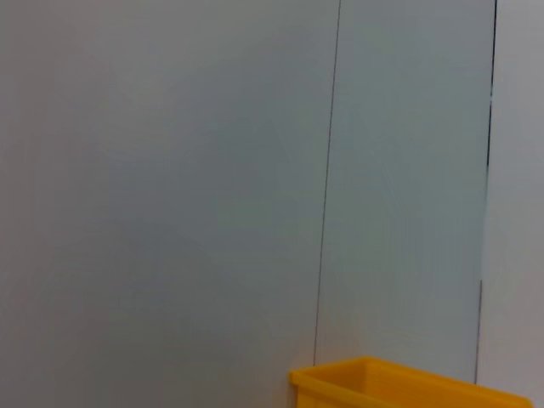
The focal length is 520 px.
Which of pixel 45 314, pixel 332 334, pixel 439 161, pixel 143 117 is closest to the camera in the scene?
pixel 45 314

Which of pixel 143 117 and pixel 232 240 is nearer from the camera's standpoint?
pixel 143 117

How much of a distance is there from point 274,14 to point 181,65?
0.130 meters

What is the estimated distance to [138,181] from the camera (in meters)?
0.404

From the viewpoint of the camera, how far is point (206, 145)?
45.1 cm

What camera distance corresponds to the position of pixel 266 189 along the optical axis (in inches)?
19.84

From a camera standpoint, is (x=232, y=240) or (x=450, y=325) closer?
(x=232, y=240)

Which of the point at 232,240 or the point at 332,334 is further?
the point at 332,334

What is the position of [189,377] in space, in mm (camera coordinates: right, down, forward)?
(-65, 145, 441)

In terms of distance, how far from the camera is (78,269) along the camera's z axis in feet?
1.221

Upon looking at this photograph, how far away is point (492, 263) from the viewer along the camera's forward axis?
836 millimetres

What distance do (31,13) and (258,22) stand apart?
0.698ft

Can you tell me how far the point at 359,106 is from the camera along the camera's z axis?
0.609 metres

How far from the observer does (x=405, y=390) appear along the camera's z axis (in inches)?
22.53

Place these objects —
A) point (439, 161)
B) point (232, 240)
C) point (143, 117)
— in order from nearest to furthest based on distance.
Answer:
point (143, 117) < point (232, 240) < point (439, 161)

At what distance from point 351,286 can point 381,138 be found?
185 mm

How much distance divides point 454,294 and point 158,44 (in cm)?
58.9

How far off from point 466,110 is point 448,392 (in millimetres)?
448

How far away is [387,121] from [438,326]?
315mm

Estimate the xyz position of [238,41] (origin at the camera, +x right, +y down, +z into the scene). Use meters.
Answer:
(-0.025, -0.151, 0.475)

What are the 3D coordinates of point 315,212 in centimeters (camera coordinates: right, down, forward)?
(5.3, 0.6, 55.7)

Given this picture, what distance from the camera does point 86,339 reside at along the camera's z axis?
1.237ft

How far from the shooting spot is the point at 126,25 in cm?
39.6
